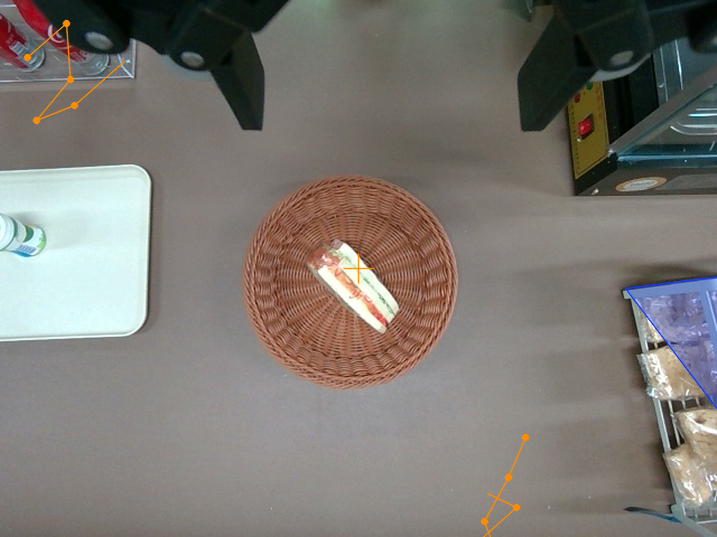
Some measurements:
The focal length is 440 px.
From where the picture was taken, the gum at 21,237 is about 0.609 m away.
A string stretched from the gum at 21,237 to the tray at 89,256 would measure 0.085 m.
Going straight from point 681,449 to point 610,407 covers 0.085 m.
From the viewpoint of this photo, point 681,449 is 0.543 m away.
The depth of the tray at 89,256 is 0.649 m.
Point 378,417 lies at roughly 0.602 m from the camera.
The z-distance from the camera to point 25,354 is 0.632 m.
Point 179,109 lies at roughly 0.687 m from the camera.
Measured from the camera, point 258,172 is 0.663 m away.
